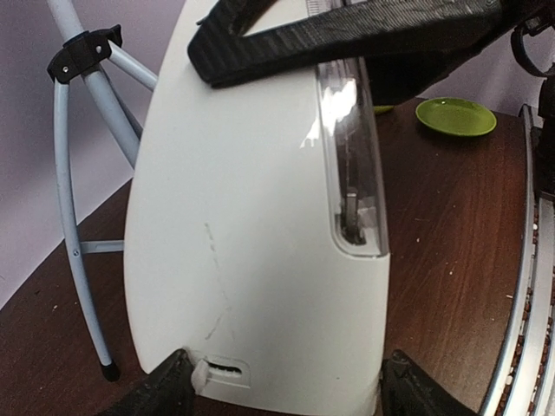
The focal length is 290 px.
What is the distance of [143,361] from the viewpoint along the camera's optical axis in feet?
0.335

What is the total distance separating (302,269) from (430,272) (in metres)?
0.243

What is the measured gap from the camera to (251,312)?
0.280 ft

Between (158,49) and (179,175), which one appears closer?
(179,175)

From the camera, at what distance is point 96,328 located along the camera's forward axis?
233 mm

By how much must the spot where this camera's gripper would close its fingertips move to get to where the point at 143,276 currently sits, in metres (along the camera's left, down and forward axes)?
(0.051, -0.032, 0.001)

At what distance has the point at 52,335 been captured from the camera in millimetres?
318

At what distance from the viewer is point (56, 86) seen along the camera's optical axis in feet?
0.544

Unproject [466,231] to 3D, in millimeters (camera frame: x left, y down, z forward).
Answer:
(-209, 17, 291)

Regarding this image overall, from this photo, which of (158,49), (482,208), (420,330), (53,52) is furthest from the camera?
(158,49)

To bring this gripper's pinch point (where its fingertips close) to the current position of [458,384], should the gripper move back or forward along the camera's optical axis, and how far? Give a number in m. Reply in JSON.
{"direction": "forward", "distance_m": 0.093}

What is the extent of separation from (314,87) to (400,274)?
0.253 metres

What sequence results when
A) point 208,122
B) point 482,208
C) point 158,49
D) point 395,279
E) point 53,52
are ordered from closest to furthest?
point 208,122 < point 395,279 < point 482,208 < point 53,52 < point 158,49

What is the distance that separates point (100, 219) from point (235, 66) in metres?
0.567

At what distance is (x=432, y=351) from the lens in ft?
0.705

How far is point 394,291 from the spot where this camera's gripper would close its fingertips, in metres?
0.206

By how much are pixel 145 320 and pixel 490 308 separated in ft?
0.929

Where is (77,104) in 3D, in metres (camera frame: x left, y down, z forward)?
(0.431, -0.234, 0.472)

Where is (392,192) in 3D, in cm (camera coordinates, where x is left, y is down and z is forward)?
(-14.2, -3.1, 36.7)

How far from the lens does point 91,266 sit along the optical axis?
40.9 centimetres

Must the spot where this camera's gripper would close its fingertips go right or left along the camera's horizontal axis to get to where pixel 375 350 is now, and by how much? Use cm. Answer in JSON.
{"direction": "right", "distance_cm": 2.7}

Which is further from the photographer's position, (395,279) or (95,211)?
(95,211)

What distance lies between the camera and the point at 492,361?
18.8cm

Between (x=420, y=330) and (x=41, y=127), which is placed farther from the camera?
(x=41, y=127)

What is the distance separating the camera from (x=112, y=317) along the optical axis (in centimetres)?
32.3

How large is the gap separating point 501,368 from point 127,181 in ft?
2.386
